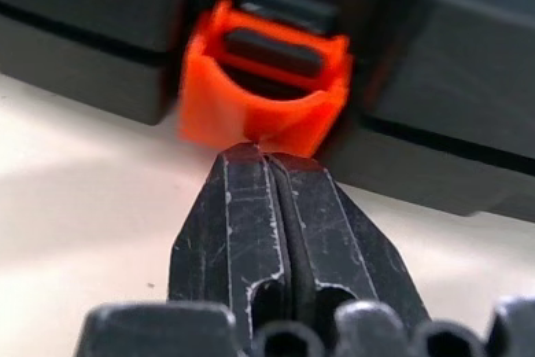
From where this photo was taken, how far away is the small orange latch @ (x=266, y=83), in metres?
0.09 m

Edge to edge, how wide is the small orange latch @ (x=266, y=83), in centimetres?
3 cm

